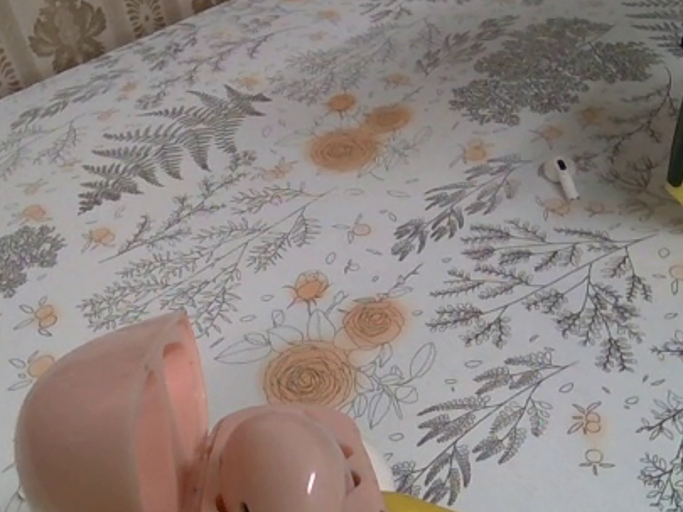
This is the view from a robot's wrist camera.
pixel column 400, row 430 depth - 26cm
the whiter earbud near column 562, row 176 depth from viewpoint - 35cm
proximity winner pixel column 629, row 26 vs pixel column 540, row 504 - pixel column 540, row 504
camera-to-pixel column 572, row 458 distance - 24cm
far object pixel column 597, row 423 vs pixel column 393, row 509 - pixel column 597, row 423
